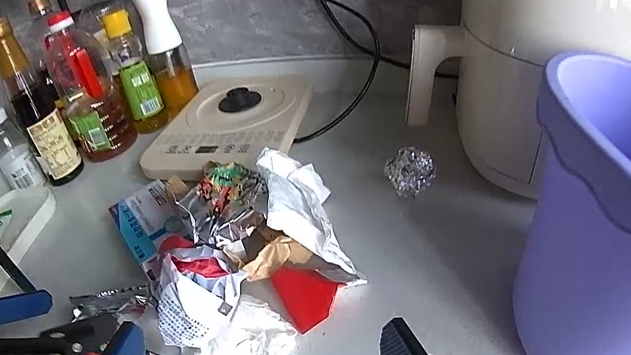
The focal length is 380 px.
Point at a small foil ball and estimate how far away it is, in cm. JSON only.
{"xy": [410, 170], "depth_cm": 30.2}
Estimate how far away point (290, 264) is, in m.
0.27
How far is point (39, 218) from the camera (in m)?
0.40
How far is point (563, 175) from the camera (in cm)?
12.6
